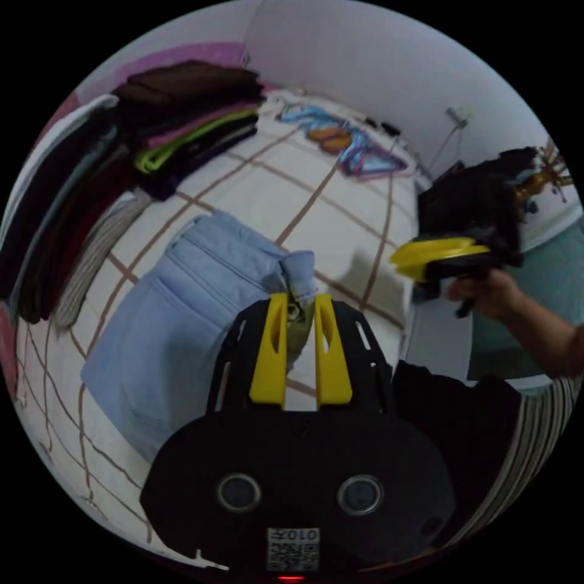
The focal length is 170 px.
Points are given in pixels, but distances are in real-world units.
[request] Please give distance of the point at (205,224) from the point at (180,279). Use a full sentence.
[reply] The point at (205,224) and the point at (180,279) sit about 0.12 meters from each other.
[request] How far into the scene is the point at (364,288), counting from the camera? Use a full sentence.
[reply] The distance between the camera and the point at (364,288) comes out to 0.36 meters.
[request] Please give distance of the point at (163,227) from the point at (364,288). Use a full sentence.
[reply] The point at (163,227) and the point at (364,288) sit about 0.44 meters from each other.
[request] Tell me which of the point at (180,279) and the point at (225,247) is more distant from the lens. Use a full sentence.
[reply] Of the point at (180,279) and the point at (225,247), the one sitting further away is the point at (225,247).
